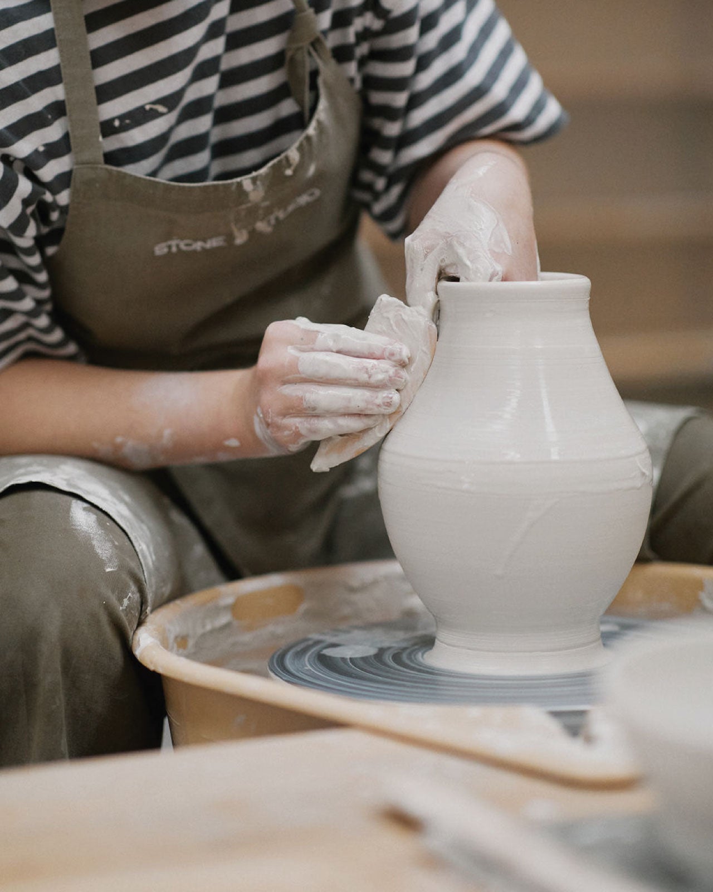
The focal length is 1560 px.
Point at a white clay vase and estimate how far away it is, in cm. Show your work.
Pixel: (514, 480)
Opposite edges: (514, 673), (518, 284)
Size in pixels = sqrt((518 - 514)^2 + (673 - 284)^2) = 389 px
Real size ≈ 24.5 cm
Depth = focal length * real size / size in pixels = 1560 * 24.5 / 389 = 98.3 cm
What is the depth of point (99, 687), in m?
1.01
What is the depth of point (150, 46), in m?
1.13
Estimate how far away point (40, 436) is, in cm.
117.0
